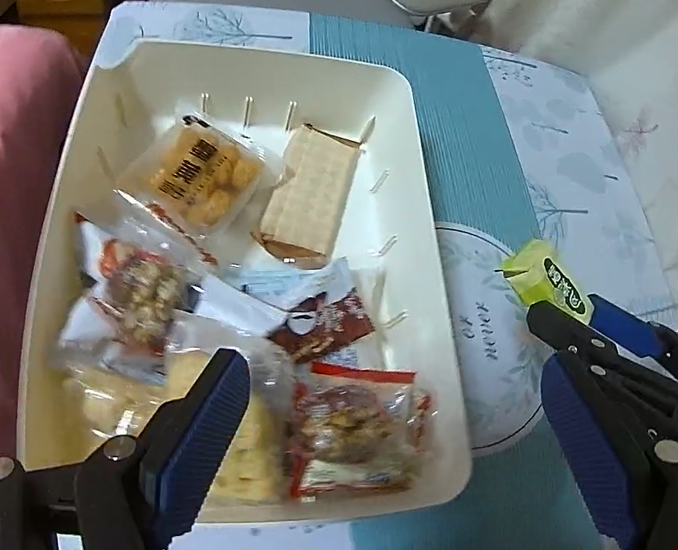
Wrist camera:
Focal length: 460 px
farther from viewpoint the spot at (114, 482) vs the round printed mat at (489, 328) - The round printed mat at (489, 328).
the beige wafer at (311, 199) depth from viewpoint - 366 mm.
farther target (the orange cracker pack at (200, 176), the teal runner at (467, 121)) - The teal runner.
